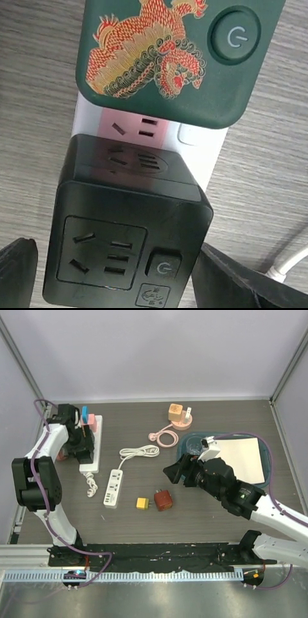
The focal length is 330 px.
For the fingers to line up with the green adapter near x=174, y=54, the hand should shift 1.9 cm right.
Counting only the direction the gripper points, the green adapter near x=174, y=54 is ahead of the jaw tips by 1.4 cm.
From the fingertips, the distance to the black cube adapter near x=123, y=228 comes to 3.2 cm.
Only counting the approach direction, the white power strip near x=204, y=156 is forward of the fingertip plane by 5.2 cm.
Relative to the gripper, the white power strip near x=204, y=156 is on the right.
